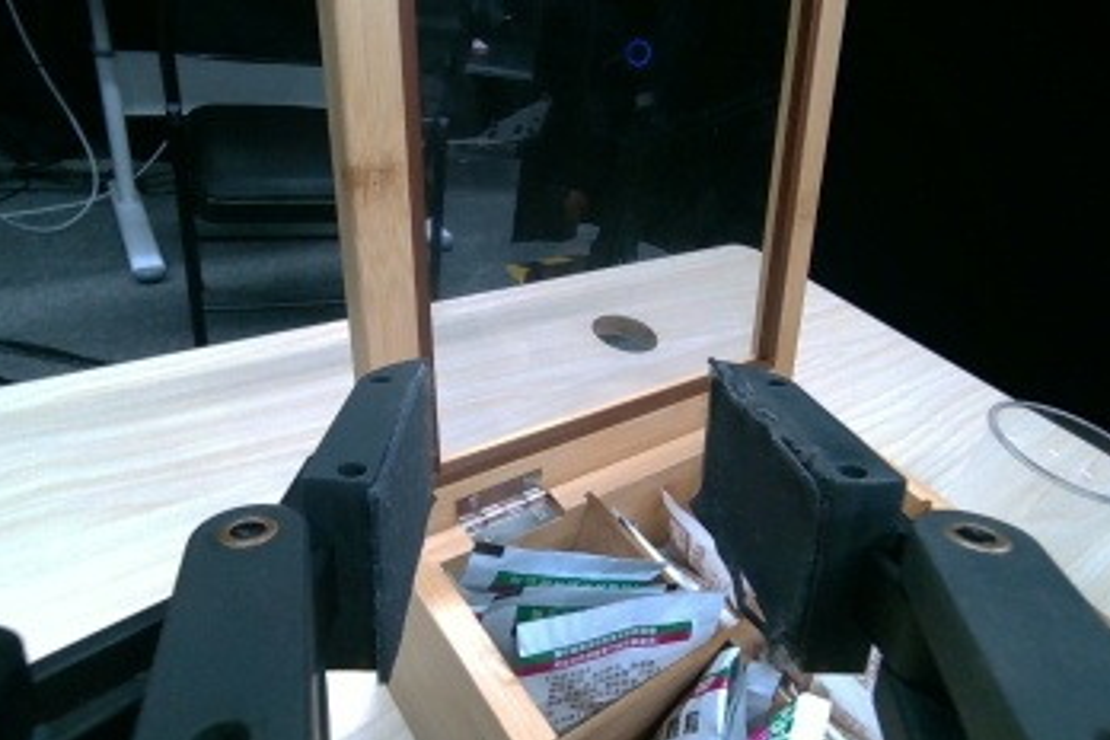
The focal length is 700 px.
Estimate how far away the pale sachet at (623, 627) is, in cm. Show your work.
Physical span ≈ 5.4 cm
Edge pixels: (528, 687), (677, 594)
Span in pixels = √((677 - 528)² + (687 - 594)²) = 176 px
Depth = focal length × physical span / span in pixels = 700 × 5.4 / 176 = 21.5 cm
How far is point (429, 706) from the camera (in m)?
0.23
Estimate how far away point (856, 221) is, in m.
1.08
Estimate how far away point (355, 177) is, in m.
0.19
